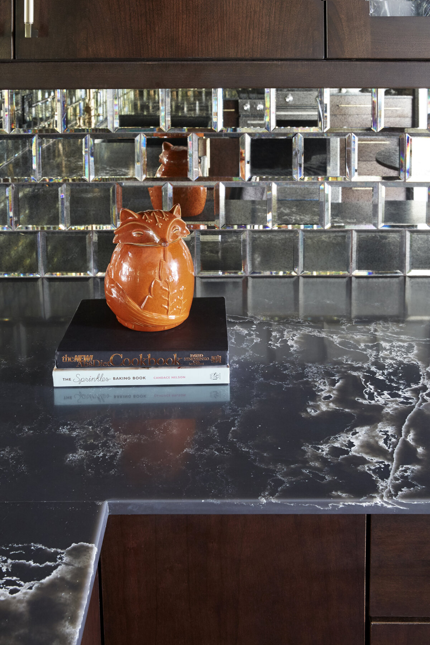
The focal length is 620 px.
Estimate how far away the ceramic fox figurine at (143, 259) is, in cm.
110.9
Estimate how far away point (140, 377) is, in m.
1.054
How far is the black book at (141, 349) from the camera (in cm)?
105.6
